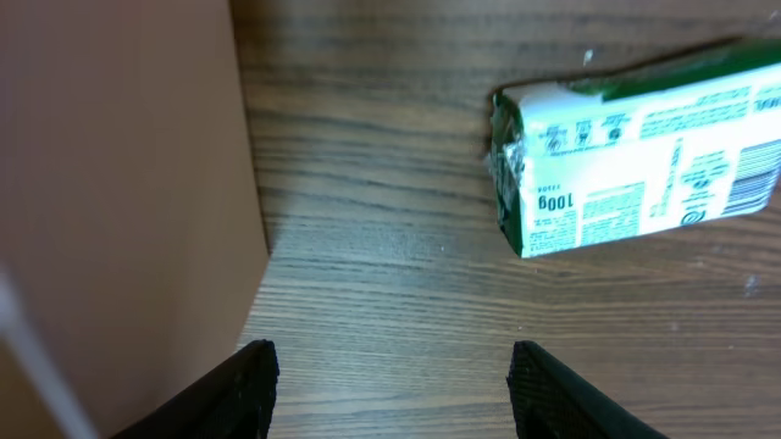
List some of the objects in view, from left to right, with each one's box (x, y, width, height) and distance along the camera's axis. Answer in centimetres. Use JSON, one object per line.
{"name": "brown cardboard box", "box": [0, 0, 267, 435], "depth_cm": 8.5}
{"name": "green and white package", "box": [491, 40, 290, 217], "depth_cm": 11.9}

